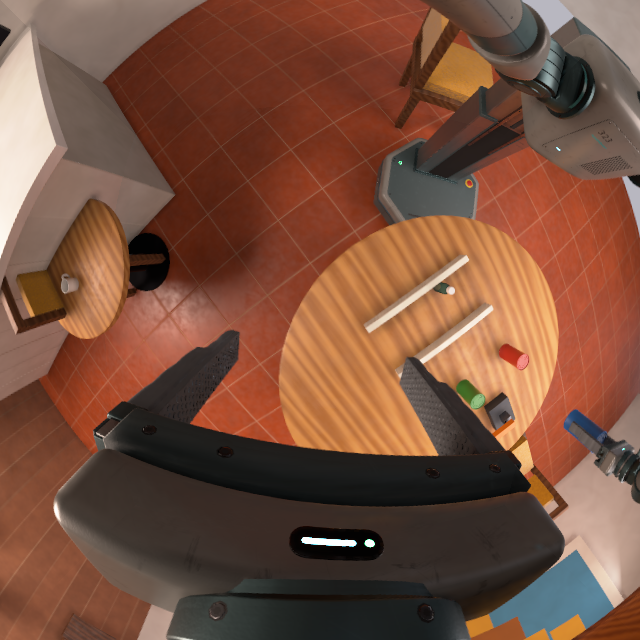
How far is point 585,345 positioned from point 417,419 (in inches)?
87.64

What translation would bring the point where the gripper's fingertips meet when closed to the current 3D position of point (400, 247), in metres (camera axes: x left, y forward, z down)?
(-0.247, 0.594, -0.254)

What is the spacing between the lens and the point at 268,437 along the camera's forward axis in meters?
1.859

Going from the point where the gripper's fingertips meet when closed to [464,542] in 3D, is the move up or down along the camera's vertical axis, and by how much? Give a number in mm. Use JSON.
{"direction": "down", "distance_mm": 19}

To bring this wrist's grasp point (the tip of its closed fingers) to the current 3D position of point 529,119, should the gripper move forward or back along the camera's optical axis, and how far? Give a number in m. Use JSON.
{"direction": "forward", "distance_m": 0.129}

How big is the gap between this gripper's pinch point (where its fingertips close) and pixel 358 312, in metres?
0.656

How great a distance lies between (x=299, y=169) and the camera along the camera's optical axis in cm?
144.5

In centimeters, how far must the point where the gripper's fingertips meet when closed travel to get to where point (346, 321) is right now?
65.6

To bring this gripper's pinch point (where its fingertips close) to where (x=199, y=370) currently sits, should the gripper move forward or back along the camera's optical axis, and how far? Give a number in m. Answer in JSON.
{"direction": "back", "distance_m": 0.077}

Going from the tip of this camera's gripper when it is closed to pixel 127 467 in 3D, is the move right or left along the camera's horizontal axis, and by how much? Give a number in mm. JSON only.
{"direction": "left", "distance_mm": 48}

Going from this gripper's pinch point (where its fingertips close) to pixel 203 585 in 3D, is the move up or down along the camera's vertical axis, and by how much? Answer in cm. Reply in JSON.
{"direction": "down", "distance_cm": 1.7}

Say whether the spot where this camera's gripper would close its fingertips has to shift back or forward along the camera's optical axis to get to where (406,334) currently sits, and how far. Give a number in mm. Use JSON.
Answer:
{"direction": "forward", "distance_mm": 658}

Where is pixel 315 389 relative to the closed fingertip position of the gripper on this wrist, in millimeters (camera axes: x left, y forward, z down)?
(17, 706, 207)

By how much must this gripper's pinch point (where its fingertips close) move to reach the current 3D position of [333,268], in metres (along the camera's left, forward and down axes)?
(-0.039, 0.613, -0.186)

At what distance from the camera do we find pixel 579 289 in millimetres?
1566

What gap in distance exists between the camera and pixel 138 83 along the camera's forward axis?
1230mm

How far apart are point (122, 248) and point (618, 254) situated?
12.557ft

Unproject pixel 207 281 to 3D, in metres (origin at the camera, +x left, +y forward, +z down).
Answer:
(0.704, 1.604, -0.241)

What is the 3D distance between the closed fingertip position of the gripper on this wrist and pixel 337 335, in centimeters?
66.3

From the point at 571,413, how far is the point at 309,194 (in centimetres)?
157.4
